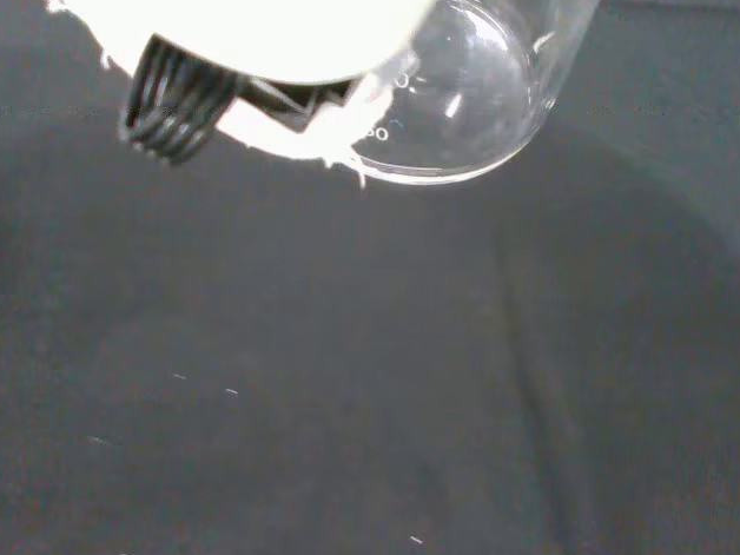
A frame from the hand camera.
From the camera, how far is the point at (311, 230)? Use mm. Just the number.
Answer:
353
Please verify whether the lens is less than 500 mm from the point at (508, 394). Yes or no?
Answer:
yes
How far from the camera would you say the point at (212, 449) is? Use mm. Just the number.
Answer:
289
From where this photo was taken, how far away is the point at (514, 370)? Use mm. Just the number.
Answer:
326
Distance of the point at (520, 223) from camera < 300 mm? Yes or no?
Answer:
no
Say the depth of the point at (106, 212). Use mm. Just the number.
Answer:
344
